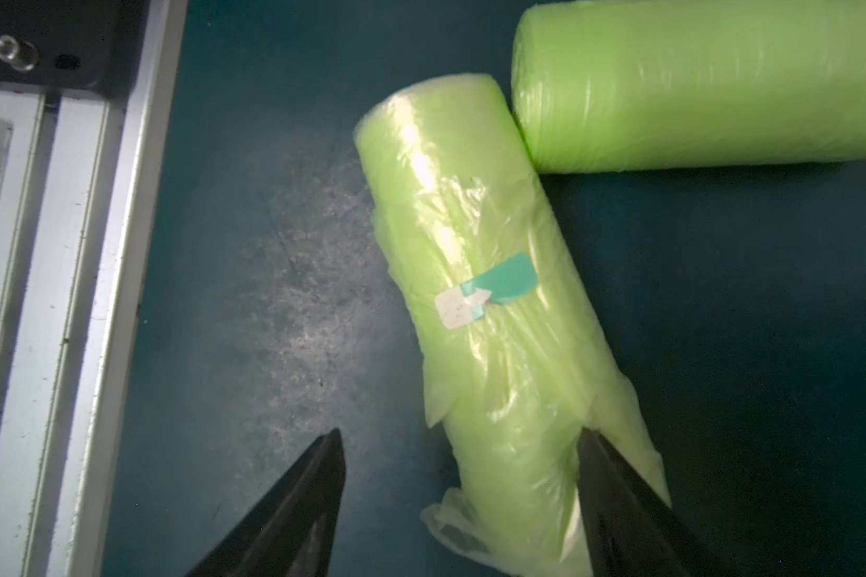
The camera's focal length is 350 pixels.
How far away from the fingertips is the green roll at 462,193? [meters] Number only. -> 0.068
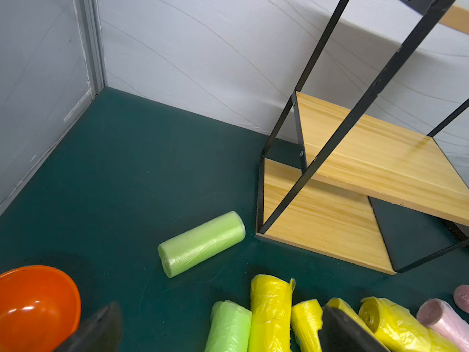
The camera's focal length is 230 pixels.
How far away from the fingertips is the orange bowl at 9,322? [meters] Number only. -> 0.290
